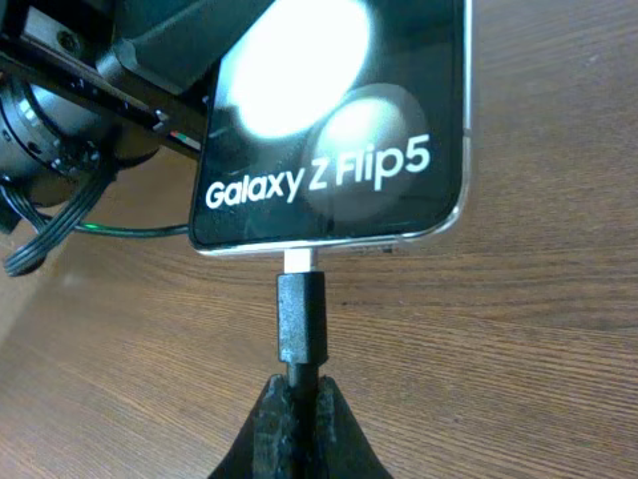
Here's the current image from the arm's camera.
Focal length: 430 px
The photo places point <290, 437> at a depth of 7.1 cm.
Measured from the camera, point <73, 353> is 43.9 cm away.
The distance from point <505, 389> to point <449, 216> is 14.3 cm.
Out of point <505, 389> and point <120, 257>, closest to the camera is point <505, 389>.
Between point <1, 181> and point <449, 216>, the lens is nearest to point <449, 216>.
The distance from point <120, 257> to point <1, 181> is 33.4 cm.
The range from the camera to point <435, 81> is 8.0 cm.
